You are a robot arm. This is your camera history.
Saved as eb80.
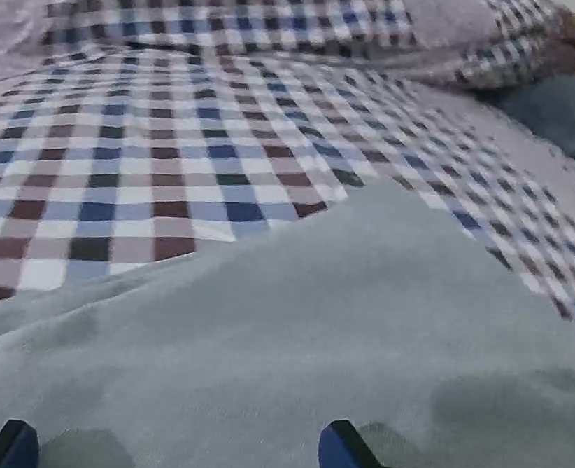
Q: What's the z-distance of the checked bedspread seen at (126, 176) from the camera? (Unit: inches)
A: 13
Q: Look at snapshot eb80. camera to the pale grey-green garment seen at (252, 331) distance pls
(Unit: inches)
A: 6
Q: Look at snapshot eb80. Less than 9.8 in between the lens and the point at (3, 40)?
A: no
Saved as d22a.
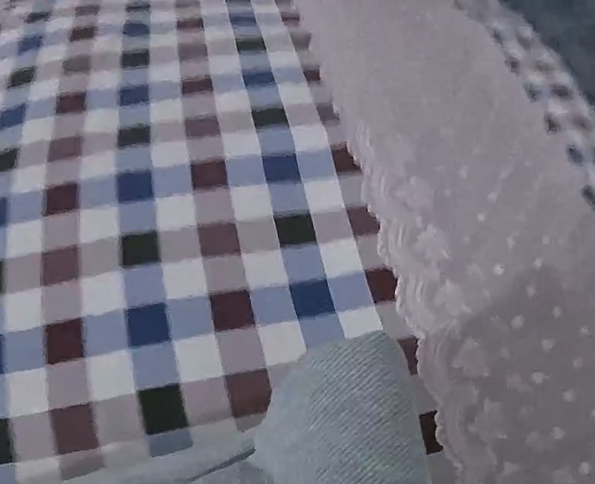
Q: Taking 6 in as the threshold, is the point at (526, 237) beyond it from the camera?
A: yes
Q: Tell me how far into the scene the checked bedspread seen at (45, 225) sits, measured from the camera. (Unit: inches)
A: 11
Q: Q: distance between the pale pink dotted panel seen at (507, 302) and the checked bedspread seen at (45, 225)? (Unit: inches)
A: 13
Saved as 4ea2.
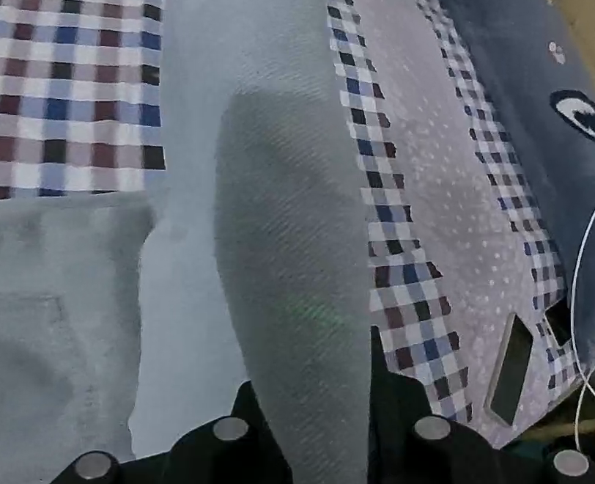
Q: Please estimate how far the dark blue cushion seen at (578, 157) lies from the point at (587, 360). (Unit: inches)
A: 15
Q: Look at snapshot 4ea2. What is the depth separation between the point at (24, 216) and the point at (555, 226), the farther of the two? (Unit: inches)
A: 18
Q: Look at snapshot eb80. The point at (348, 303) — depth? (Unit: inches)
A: 7
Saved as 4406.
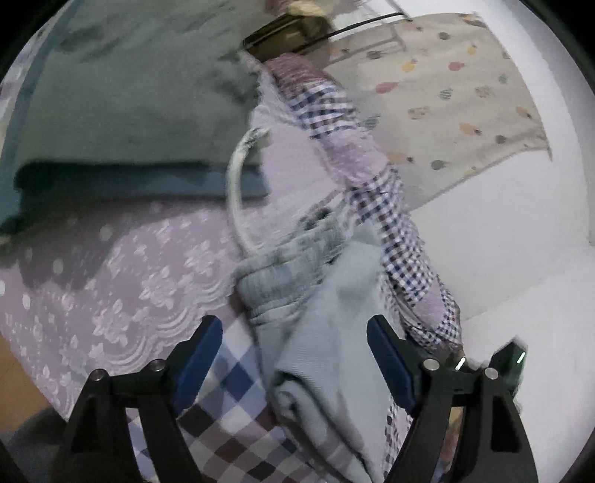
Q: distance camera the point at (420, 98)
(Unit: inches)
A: 39
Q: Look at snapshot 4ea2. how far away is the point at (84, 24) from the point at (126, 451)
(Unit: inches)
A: 17
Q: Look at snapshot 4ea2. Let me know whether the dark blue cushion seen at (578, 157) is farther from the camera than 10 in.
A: yes
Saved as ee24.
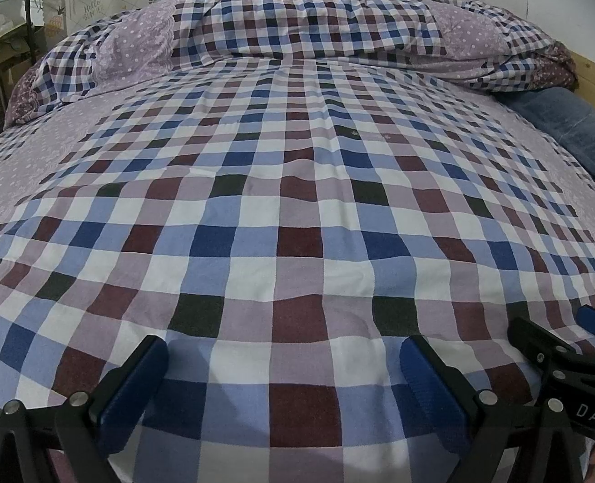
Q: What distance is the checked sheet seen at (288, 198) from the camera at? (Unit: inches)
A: 7
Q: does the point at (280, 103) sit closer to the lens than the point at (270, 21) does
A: yes
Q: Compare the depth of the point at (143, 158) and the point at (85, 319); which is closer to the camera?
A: point at (85, 319)
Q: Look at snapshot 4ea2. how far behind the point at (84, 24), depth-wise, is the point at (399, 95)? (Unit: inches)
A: 11
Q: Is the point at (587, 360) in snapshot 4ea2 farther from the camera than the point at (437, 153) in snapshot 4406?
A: no
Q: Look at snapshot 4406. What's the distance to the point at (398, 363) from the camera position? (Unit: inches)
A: 3
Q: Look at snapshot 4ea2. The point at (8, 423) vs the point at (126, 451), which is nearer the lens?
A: point at (8, 423)
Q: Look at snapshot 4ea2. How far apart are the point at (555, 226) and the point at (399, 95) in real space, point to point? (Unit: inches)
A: 15
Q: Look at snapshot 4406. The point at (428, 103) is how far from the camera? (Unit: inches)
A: 39
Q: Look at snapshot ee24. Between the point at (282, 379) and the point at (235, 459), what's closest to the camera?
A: point at (235, 459)
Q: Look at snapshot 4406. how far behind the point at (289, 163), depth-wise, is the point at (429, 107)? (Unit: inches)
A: 22
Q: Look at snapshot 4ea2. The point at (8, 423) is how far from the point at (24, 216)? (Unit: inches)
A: 6
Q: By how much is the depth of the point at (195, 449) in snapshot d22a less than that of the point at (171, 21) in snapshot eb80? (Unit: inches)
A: 16
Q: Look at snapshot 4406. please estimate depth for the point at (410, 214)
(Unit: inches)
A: 51
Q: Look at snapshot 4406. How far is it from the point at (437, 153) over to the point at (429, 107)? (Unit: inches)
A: 12
